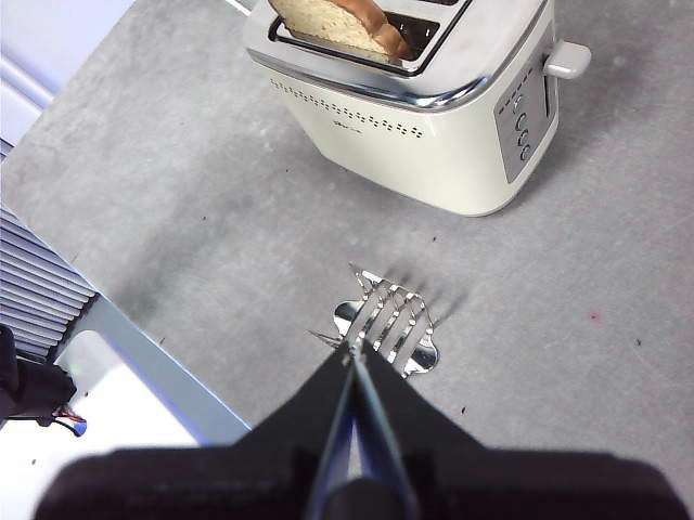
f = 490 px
Question: Give the 3D distance separating the spot at pixel 200,208 and the spot at pixel 9,287.
A. 0.757 meters
B. 1.911 meters
C. 1.203 meters
Answer: C.

Question: How far apart, point to point, are the spot at pixel 651,150 and the spot at pixel 367,467?
A. 0.260 meters
B. 0.152 meters
C. 0.443 meters
Answer: C.

Question: Estimate how far from the lens the spot at pixel 423,270 is.
A. 0.995 meters
B. 0.474 meters
C. 0.226 meters
Answer: B.

Question: From the camera, how far is the spot at pixel 651,150?
A. 0.854 meters
B. 0.438 meters
Answer: B.

